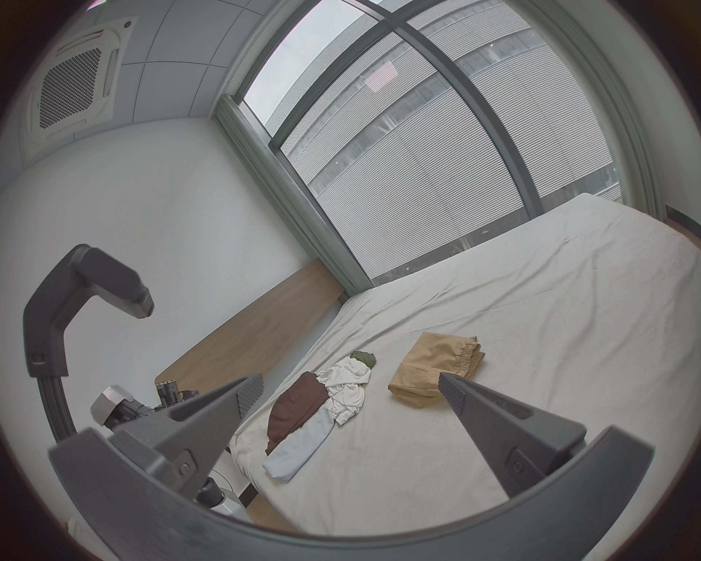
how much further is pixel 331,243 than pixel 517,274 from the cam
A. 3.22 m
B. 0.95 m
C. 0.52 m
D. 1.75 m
B
